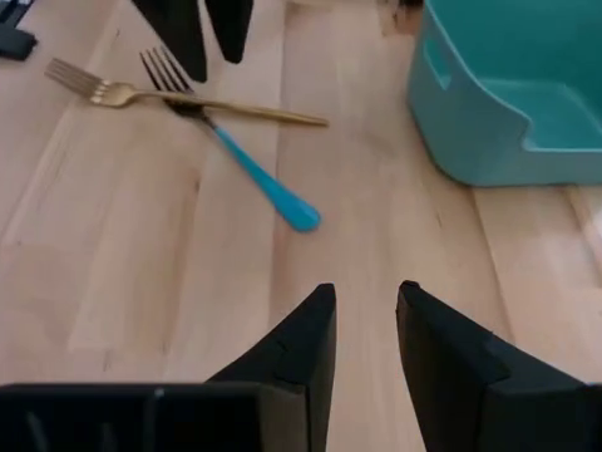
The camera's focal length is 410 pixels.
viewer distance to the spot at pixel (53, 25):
0.320 meters
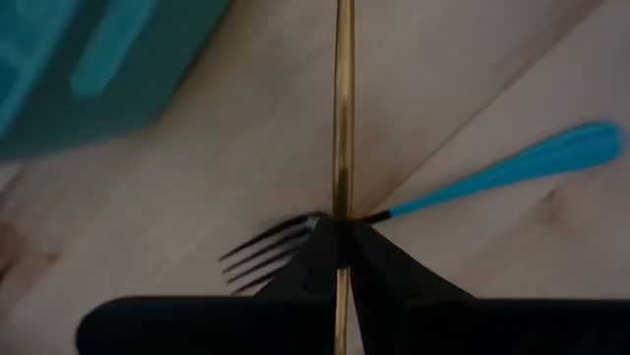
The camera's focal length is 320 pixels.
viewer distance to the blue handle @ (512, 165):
0.141 meters
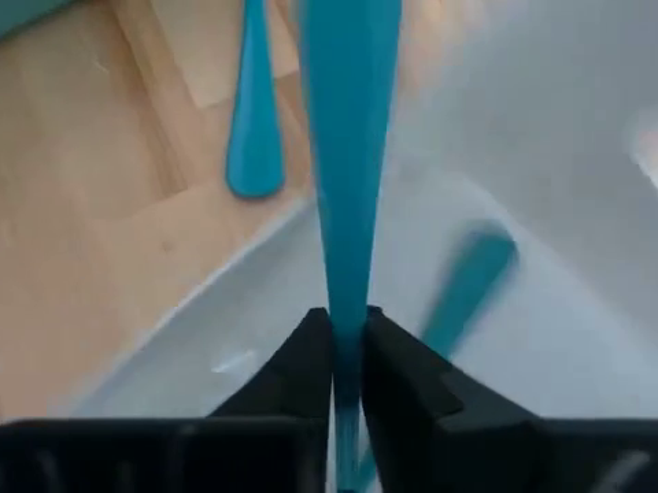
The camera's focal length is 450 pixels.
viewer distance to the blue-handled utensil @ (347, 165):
0.086 meters
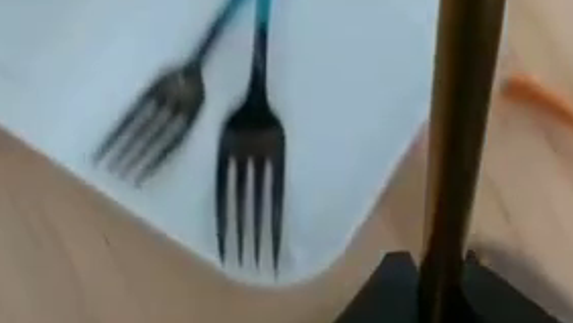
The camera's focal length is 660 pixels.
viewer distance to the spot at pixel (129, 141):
0.254 meters
